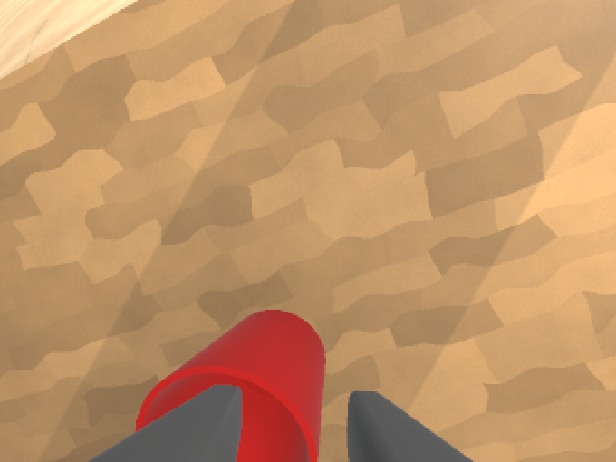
<question>what is distance of the surface at (x=330, y=301) to the camera</question>
<answer>That's 0.295 m.</answer>
<question>Work out how far the cup at (x=267, y=424) is from the camera's viewpoint.</question>
<answer>Around 0.290 m.</answer>
<question>Would you say the surface at (x=4, y=162) or the surface at (x=419, y=147) is farther from the camera?</question>
<answer>The surface at (x=4, y=162) is the farther one.</answer>
